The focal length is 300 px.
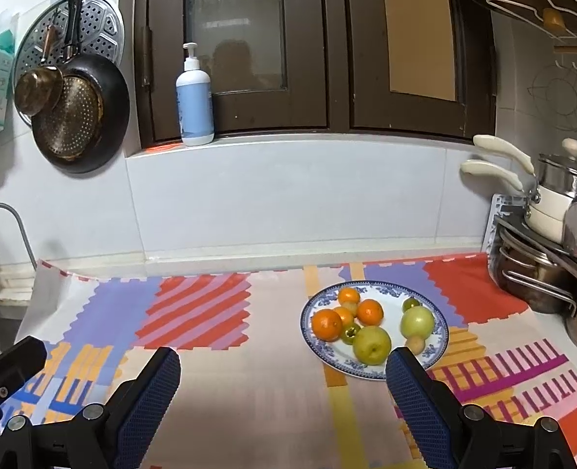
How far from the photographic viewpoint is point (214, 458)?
0.750 ft

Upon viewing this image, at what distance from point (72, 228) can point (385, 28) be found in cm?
74.1

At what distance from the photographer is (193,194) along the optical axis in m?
0.507

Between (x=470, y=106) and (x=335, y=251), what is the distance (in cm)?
44.4

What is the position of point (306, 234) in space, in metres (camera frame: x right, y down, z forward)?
(0.033, 0.000, 0.551)

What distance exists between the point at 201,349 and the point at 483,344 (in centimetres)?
41.0

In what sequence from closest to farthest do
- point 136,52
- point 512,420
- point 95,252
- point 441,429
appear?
1. point 441,429
2. point 512,420
3. point 136,52
4. point 95,252

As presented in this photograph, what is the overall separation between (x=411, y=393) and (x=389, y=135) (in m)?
0.543

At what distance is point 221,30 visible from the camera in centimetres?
46.6

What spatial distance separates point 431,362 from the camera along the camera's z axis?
1.057 ft

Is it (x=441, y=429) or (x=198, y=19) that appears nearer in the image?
(x=441, y=429)

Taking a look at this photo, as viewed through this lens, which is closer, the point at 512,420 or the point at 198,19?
the point at 512,420

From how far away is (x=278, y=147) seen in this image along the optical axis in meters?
0.485

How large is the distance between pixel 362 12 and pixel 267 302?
1.867 ft

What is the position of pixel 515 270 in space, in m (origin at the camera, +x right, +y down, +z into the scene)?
(0.403, 0.052, 0.419)

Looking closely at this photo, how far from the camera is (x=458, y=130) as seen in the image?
54.8 centimetres

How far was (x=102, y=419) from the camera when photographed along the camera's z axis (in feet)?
0.191

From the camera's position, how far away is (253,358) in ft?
1.202

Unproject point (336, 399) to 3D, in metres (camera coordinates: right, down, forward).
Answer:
(0.055, 0.184, 0.299)

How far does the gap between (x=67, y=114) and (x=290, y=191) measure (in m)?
0.424

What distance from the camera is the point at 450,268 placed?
54.5 cm

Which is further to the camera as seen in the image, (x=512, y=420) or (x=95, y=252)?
(x=95, y=252)

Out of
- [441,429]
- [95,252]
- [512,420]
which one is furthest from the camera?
[95,252]
